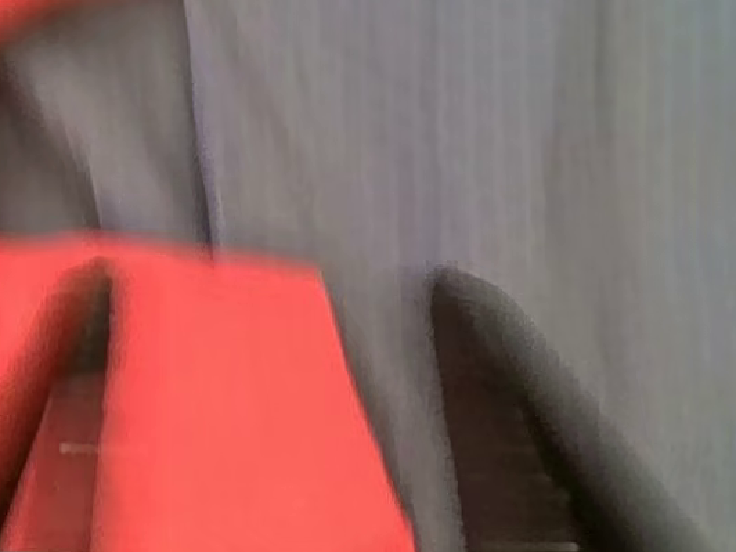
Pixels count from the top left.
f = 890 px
Question: Camera distance of the point at column 583, row 3? (Unit: cm) Tell me briefly.
Answer: About 25.6 centimetres from the camera.

Question: Is the point at column 396, row 141 at less than 50 centimetres from the camera? True or false?
Answer: true

Question: Depth estimate for the point at column 241, row 50, please. (Unit: cm) Answer in a sentence.
Answer: That's 24.2 centimetres.

Question: Camera-to-point at column 707, row 429 range? (Unit: cm) Tell me briefly.
Answer: Maybe 24.7 centimetres.

Question: Distance from camera to the point at column 122, row 31: does it exceed 10 centimetres? True or false?
Answer: true

Question: In this picture, how far from the camera is the point at column 357, row 61? (Unit: cm) Tell me briefly.
Answer: 24.5 centimetres or so.

